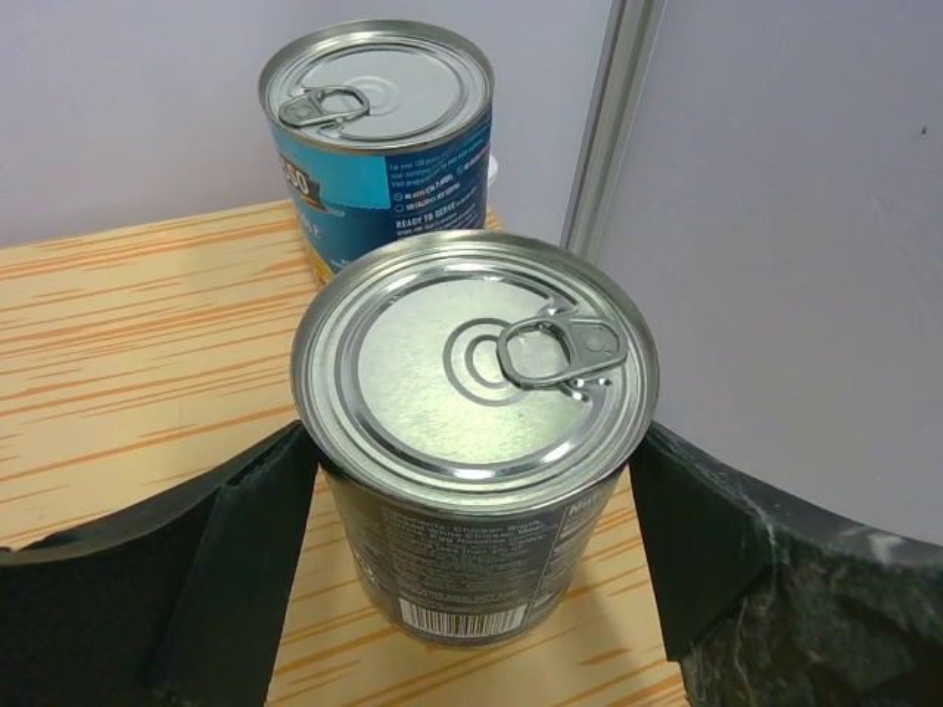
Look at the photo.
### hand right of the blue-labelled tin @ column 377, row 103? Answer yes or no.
yes

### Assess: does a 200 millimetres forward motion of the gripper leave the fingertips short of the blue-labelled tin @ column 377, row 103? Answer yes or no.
no

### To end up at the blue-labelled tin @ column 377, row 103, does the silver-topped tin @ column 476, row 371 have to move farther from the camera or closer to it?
farther

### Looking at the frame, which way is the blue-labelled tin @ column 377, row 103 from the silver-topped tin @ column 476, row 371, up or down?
up

